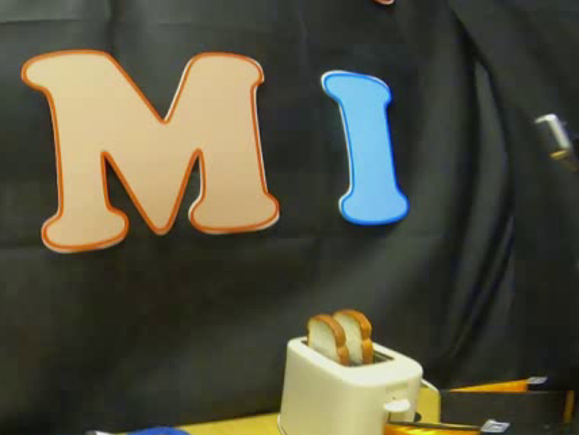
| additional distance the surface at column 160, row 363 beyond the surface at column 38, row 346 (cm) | 9.2 |
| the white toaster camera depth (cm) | 46.5 |
